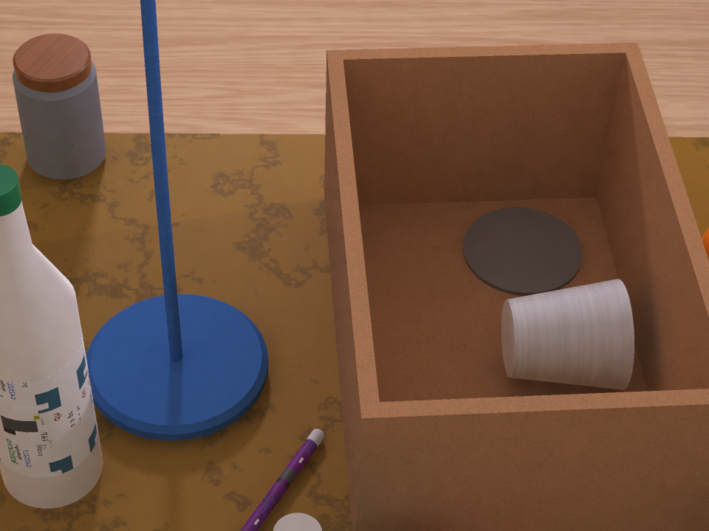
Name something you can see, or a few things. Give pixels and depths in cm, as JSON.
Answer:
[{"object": "coaster", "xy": [522, 251], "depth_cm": 129.0}, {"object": "jar", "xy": [59, 106], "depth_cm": 127.6}]

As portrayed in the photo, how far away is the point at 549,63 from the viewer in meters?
1.226

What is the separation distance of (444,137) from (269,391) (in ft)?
0.900

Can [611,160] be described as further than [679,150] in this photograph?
No

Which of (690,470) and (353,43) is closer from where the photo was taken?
(690,470)

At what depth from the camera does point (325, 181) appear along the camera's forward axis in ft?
4.287

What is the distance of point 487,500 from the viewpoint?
3.396 feet

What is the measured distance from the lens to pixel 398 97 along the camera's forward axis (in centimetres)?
124.1

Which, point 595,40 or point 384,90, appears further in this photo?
point 595,40

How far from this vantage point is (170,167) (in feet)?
4.466

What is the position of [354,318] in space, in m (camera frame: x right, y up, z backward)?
(0.000, -0.037, -1.014)

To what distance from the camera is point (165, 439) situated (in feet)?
3.744

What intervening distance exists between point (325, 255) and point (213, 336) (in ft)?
0.470

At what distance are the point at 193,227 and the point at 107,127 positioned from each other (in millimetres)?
1040

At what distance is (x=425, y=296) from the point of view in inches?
49.43

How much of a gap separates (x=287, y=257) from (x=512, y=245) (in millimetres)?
197

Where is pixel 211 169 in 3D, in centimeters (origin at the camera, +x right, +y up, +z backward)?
(-13.2, 8.8, -136.1)

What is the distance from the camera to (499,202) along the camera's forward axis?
133.7 cm
